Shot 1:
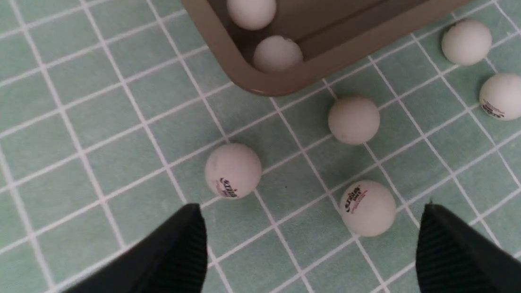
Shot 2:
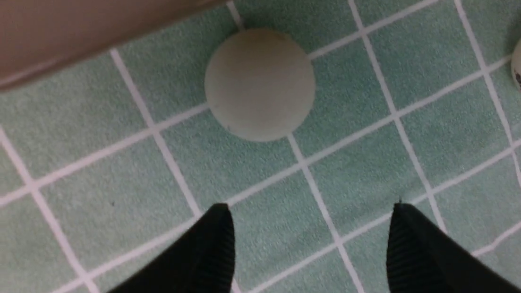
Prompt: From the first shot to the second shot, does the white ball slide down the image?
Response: no

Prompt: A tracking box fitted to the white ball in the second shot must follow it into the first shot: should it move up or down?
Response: down

